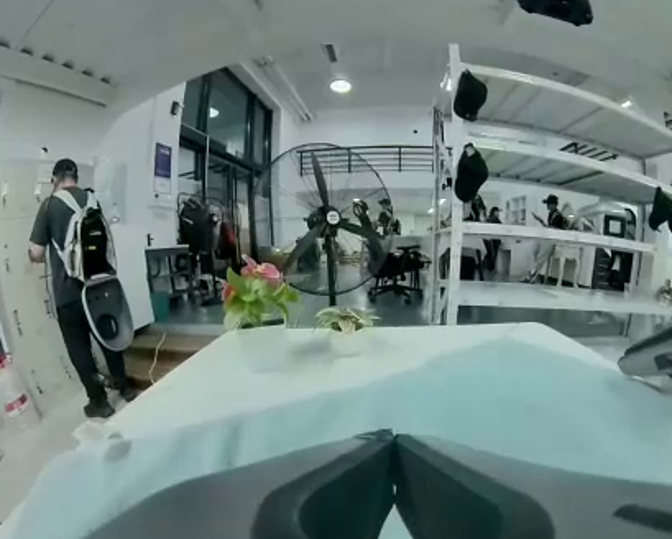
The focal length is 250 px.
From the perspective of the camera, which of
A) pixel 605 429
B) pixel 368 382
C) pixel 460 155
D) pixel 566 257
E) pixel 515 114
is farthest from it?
pixel 566 257

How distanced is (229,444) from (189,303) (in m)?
3.528

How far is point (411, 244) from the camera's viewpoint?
99.42 inches

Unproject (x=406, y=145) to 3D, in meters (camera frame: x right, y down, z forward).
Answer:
(1.794, -3.467, 6.467)

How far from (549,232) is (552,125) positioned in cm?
101.4

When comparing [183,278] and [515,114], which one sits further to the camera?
[183,278]

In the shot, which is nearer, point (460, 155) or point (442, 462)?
point (442, 462)

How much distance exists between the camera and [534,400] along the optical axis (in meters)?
0.193

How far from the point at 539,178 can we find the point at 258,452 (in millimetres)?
2035

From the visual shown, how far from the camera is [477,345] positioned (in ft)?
1.167

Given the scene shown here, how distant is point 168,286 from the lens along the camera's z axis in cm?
312.2

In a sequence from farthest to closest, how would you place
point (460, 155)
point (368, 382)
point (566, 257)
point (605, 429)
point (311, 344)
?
point (566, 257) → point (460, 155) → point (311, 344) → point (368, 382) → point (605, 429)

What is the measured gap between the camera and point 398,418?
0.210 m

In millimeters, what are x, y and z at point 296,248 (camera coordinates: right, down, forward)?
(-192, -101, 1247)

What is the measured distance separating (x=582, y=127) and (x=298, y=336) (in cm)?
221.8

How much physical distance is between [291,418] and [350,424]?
2.47 inches

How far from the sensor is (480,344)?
362 millimetres

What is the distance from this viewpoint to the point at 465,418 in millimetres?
192

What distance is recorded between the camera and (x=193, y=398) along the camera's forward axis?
27.1cm

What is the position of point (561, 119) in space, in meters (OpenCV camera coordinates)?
(1.414, -1.116, 1.165)

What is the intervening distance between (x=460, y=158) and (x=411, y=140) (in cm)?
633.6

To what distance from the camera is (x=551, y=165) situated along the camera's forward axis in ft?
3.490

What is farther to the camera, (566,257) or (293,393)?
(566,257)
